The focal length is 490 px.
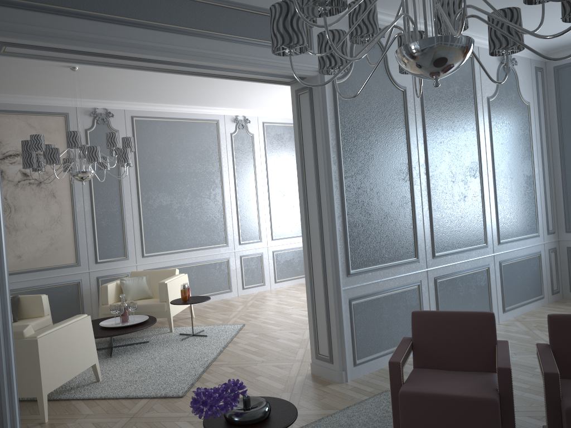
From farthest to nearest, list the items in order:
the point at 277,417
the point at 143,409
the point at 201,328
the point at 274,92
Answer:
the point at 274,92, the point at 201,328, the point at 143,409, the point at 277,417

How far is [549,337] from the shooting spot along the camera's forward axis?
256 centimetres

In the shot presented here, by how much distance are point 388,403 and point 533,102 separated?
12.6 ft

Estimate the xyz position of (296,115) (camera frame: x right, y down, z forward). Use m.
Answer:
(0.09, -0.68, 3.70)

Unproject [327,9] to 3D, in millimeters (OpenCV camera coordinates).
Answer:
(105, -496, 1249)

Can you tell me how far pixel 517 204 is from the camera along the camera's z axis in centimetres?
504

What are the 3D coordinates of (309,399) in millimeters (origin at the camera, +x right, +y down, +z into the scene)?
(160, 1283, 3270)

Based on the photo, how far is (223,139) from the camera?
7.20 m

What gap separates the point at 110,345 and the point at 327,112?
3.26 meters

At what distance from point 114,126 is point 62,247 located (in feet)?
5.29

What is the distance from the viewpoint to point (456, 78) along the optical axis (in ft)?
14.8

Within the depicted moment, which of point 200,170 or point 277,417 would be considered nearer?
point 277,417

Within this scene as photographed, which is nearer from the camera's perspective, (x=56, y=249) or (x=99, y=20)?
(x=99, y=20)

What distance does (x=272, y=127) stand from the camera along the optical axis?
7.74 metres

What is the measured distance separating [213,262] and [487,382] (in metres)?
5.00

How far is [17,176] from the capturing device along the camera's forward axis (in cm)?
557

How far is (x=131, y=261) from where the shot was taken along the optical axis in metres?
6.31

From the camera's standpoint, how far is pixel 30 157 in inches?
172

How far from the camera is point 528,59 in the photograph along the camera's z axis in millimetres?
5313

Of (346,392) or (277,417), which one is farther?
(346,392)

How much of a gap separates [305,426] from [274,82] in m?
2.28

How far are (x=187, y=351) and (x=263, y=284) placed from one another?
2988 millimetres

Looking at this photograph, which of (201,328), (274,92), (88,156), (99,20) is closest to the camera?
(99,20)
